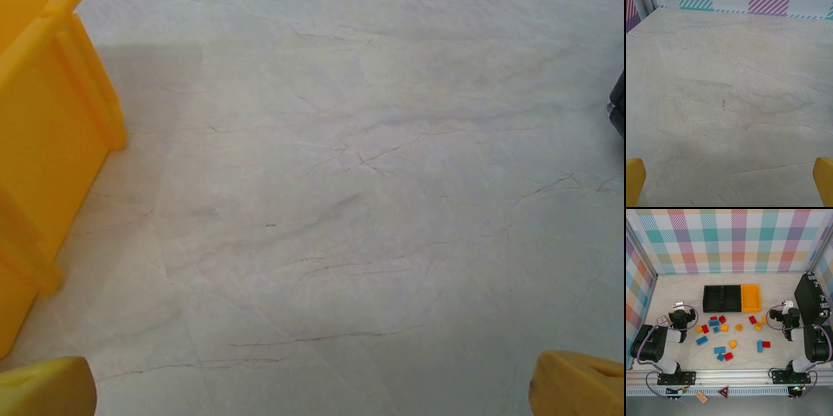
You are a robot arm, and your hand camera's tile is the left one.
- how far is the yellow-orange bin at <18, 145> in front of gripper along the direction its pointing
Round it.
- 0.09 metres or so.
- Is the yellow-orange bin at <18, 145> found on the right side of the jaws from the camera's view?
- no
